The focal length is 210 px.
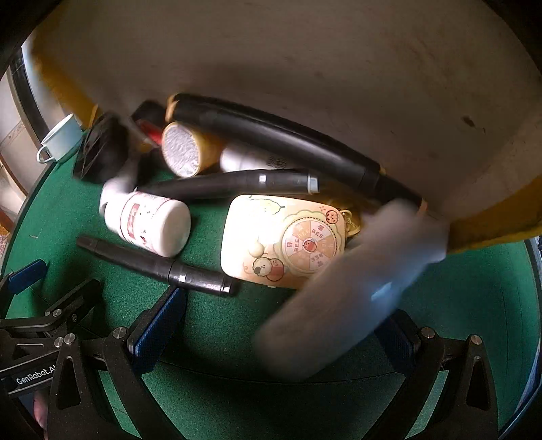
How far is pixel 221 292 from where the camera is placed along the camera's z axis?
0.111m

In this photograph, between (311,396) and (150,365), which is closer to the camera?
(150,365)

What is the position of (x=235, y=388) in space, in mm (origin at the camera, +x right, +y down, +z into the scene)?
(-22, 94, 95)

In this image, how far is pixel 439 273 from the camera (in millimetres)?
129

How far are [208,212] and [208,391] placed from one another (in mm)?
120

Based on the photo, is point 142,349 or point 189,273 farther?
point 189,273

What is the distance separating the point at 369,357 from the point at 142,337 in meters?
0.128

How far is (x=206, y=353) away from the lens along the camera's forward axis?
0.104m

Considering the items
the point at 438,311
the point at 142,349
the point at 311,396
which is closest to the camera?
the point at 142,349

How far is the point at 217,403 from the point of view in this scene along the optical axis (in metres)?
0.088

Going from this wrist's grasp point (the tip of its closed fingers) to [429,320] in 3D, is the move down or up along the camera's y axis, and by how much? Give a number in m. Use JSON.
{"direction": "down", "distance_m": 0.031}

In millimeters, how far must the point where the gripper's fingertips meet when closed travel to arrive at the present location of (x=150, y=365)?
87

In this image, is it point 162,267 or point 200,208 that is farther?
point 200,208

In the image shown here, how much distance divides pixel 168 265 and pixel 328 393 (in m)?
0.126

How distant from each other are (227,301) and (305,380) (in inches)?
2.70

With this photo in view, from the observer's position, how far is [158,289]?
11.8 cm

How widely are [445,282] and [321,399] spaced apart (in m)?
0.132

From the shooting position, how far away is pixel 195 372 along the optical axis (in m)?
0.098

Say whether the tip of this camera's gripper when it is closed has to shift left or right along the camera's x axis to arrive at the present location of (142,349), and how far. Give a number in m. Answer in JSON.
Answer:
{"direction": "left", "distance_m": 0.054}

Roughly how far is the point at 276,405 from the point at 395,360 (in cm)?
7.3

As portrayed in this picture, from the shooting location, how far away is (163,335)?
0.269 ft

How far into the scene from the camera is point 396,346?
0.068 m

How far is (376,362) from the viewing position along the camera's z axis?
102 mm

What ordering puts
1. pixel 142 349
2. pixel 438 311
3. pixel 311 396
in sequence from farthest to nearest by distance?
pixel 438 311, pixel 311 396, pixel 142 349

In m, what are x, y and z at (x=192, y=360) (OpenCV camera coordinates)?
(-0.049, 0.080, 0.101)

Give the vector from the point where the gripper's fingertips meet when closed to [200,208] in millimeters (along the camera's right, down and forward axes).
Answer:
(-53, -51, 13)

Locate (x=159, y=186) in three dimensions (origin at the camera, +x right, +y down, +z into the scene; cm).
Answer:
(-7.8, -2.9, 12.7)
